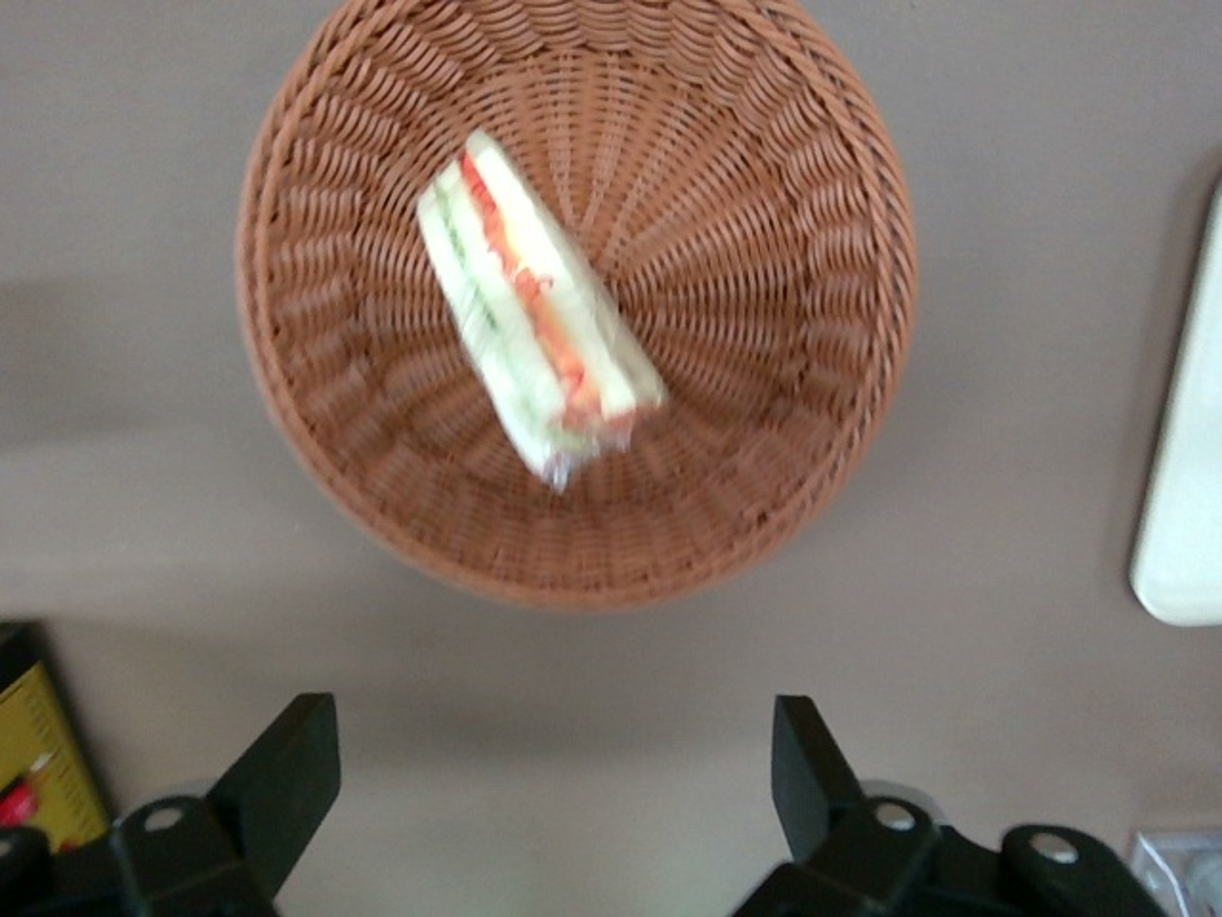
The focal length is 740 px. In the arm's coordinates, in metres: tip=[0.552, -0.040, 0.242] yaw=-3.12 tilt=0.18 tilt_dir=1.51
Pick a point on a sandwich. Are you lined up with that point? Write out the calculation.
Sandwich: at (535, 337)
Spot straight below the gripper: (596, 410)
Gap right in the image ~ -0.019 m
Gap up in the image ~ 0.056 m
Image right, in the arm's axes = (cos(yaw), sin(yaw)) = (cos(-3.12), sin(-3.12)) = (-1.000, -0.022)
Image up, in the arm's axes = (-sin(yaw), cos(yaw)) = (0.022, -1.000)
Move = gap right * image right + gap up * image up = -0.019 * (-1.000, -0.022) + 0.056 * (0.022, -1.000) = (0.020, -0.056) m
New position = tip + move = (0.552, -0.040) + (0.020, -0.056) = (0.572, -0.096) m
Length of the move = sqrt(0.020**2 + (-0.056)**2) = 0.059 m
Lined up (within 0.02 m)? 0.059 >= 0.02, so no
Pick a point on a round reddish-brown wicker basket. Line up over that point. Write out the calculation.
Round reddish-brown wicker basket: at (804, 230)
Spot straight below the gripper: (596, 410)
Gap right in the image ~ 0.099 m
Gap up in the image ~ 0.091 m
Image right, in the arm's axes = (cos(yaw), sin(yaw)) = (cos(-3.12), sin(-3.12)) = (-1.000, -0.022)
Image up, in the arm's axes = (-sin(yaw), cos(yaw)) = (0.022, -1.000)
Move = gap right * image right + gap up * image up = 0.099 * (-1.000, -0.022) + 0.091 * (0.022, -1.000) = (-0.097, -0.093) m
New position = tip + move = (0.552, -0.040) + (-0.097, -0.093) = (0.455, -0.133) m
Length of the move = sqrt((-0.097)**2 + (-0.093)**2) = 0.134 m
Already lined up (within 0.02 m)? 0.134 >= 0.02, so no
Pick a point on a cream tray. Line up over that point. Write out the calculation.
Cream tray: at (1186, 499)
Spot straight below the gripper: (596, 410)
Gap right in the image ~ 0.328 m
Gap up in the image ~ -0.055 m
Image right, in the arm's axes = (cos(yaw), sin(yaw)) = (cos(-3.12), sin(-3.12)) = (-1.000, -0.022)
Image up, in the arm's axes = (-sin(yaw), cos(yaw)) = (0.022, -1.000)
Move = gap right * image right + gap up * image up = 0.328 * (-1.000, -0.022) + (-0.055) * (0.022, -1.000) = (-0.329, 0.048) m
New position = tip + move = (0.552, -0.040) + (-0.329, 0.048) = (0.223, 0.008) m
Length of the move = sqrt((-0.329)**2 + 0.048**2) = 0.332 m
Already lined up (within 0.02 m)? 0.332 >= 0.02, so no
